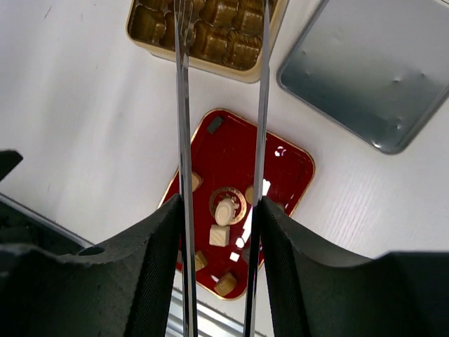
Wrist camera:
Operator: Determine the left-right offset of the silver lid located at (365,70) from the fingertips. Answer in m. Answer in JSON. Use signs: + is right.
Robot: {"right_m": 0.176}
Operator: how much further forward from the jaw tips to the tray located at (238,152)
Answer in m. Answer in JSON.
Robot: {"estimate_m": 0.182}
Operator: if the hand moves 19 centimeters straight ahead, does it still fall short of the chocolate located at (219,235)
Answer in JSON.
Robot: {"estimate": false}
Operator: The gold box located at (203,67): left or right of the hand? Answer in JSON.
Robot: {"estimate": "left"}
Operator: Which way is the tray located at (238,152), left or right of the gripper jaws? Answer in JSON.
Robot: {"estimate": "right"}
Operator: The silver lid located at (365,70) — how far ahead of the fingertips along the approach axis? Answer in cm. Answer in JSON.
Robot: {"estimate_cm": 23.0}
